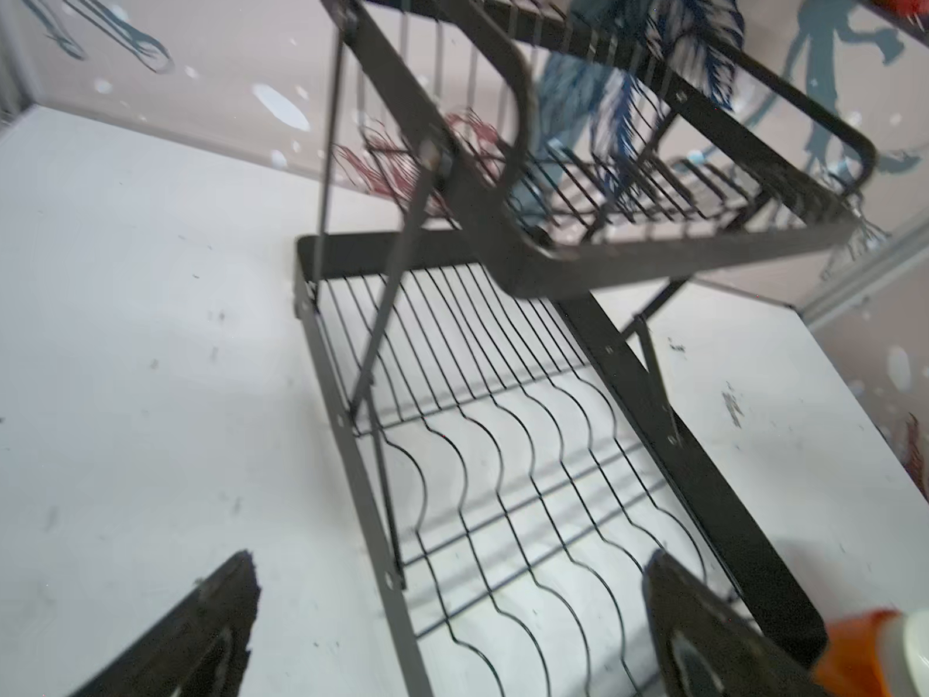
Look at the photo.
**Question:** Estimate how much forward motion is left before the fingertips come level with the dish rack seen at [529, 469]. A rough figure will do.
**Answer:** approximately 20 cm

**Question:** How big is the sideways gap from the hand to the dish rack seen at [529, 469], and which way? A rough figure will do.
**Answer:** right 8 cm

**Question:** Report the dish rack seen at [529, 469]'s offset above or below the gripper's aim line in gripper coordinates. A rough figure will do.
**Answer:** down 16 cm

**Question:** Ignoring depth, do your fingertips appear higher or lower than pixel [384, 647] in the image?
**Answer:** higher

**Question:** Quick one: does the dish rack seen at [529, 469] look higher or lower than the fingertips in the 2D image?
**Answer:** higher

